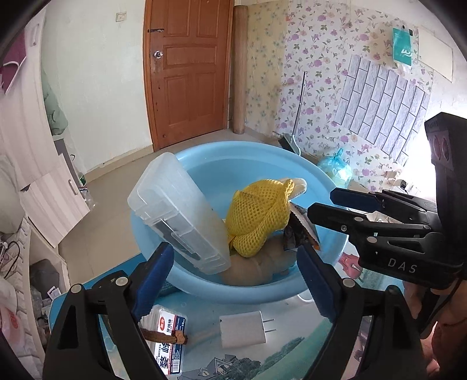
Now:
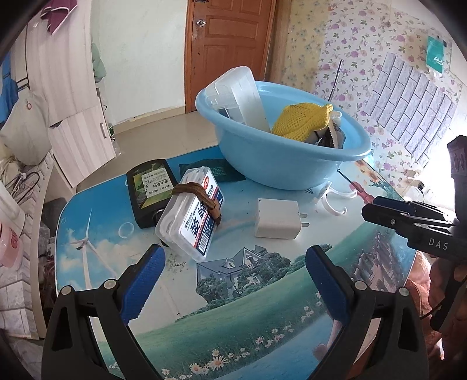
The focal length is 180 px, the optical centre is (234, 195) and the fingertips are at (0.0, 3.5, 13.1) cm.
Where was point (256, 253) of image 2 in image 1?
[227, 361]
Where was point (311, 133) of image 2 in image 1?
[268, 235]
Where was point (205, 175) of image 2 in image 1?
[160, 317]
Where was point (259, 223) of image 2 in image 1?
[222, 343]
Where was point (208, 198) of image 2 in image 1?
[168, 336]
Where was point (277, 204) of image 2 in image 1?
[238, 320]
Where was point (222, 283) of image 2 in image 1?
out of view
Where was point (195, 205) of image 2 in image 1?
[158, 347]
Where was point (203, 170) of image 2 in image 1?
[154, 312]
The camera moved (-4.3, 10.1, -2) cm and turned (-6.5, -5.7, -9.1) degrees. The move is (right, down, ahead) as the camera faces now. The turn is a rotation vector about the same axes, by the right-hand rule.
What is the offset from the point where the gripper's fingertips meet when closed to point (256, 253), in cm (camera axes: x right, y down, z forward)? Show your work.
In image 1: (227, 361)
Lens distortion: too large to triangulate
Depth ≈ 17.1 cm
Right of the camera ≈ 2.2 cm
Down from the camera ≈ 5.7 cm
Offset = (right, down, depth) - fingertips = (2.2, 5.7, 17.1) - (0.0, 3.5, 13.1) = (2.2, 2.2, 4.0) cm
Between the fingers? no
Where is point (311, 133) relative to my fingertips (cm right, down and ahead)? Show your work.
In image 1: (268, 235)
Lens distortion: too large to triangulate
Depth ≈ 19.2 cm
Right of the camera ≈ 9.2 cm
Down from the camera ≈ -7.5 cm
Offset = (right, down, depth) - fingertips = (9.2, -7.5, 19.2) - (0.0, 3.5, 13.1) = (9.2, -11.0, 6.1) cm
Between the fingers? no
